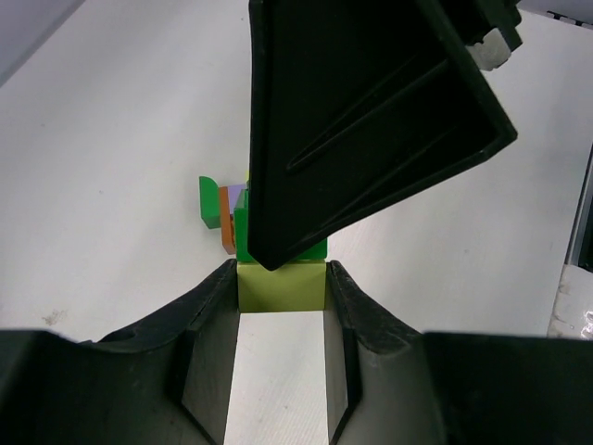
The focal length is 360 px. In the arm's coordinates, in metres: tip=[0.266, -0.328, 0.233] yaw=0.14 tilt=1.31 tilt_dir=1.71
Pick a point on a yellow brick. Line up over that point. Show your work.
Yellow brick: at (293, 287)
Spot straight below the gripper: (279, 269)
Offset right in the picture ≈ 0.006 m
Offset up in the picture ≈ -0.013 m
Picture right, in the arm's axes = (cos(yaw), sin(yaw)) = (cos(0.14), sin(0.14)) = (0.990, 0.140)
Picture up, in the arm's axes = (-sin(yaw), cos(yaw)) = (-0.140, 0.990)
Move = offset right × picture right + offset up × picture up = 0.006 × (0.990, 0.140) + (-0.013) × (-0.140, 0.990) = (0.008, -0.012) m
Goal = tip + move = (0.266, -0.328) + (0.008, -0.012) = (0.274, -0.340) m
Length of the move = √(0.008² + (-0.012)²) = 0.014 m
Lined up before moving (within 0.02 m)? 0.014 < 0.02, so yes
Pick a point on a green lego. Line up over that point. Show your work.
Green lego: at (208, 187)
Spot straight below the gripper: (279, 269)
Offset right in the picture ≈ -0.084 m
Offset up in the picture ≈ 0.143 m
Picture right, in the arm's axes = (cos(yaw), sin(yaw)) = (cos(0.14), sin(0.14)) = (0.990, 0.140)
Picture up, in the arm's axes = (-sin(yaw), cos(yaw)) = (-0.140, 0.990)
Move = offset right × picture right + offset up × picture up = -0.084 × (0.990, 0.140) + 0.143 × (-0.140, 0.990) = (-0.103, 0.130) m
Goal = tip + move = (0.266, -0.328) + (-0.103, 0.130) = (0.163, -0.198) m
Length of the move = √((-0.103)² + 0.130²) = 0.166 m
Lined up before moving (within 0.02 m)? 0.166 ≥ 0.02, so no
